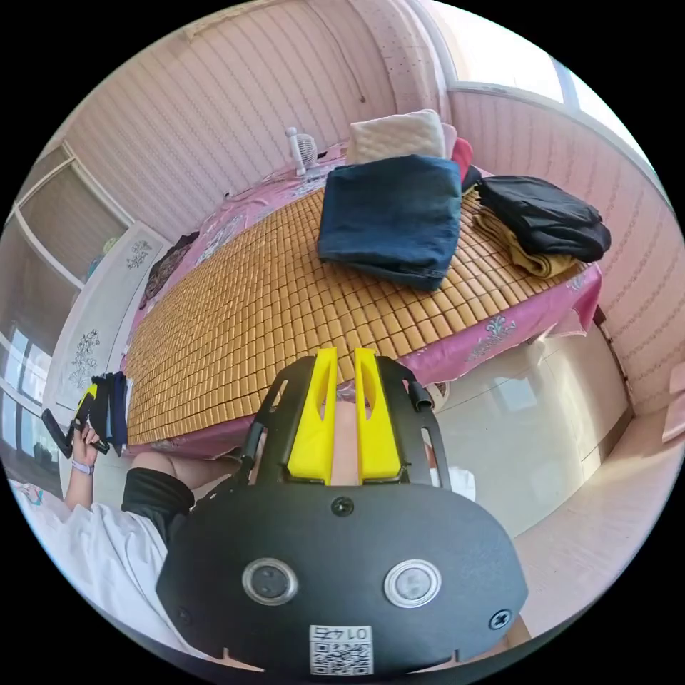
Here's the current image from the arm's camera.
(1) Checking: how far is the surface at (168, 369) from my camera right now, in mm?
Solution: I'd estimate 539 millimeters.
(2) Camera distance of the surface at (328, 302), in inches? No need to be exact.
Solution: Depth: 16 inches.
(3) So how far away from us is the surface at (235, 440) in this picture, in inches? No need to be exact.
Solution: About 18 inches from the camera.
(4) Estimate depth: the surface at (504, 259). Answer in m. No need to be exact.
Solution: 0.31 meters or so.
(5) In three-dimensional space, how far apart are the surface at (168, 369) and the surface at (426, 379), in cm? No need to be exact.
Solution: The distance is about 79 centimeters.
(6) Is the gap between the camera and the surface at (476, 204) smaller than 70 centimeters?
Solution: yes
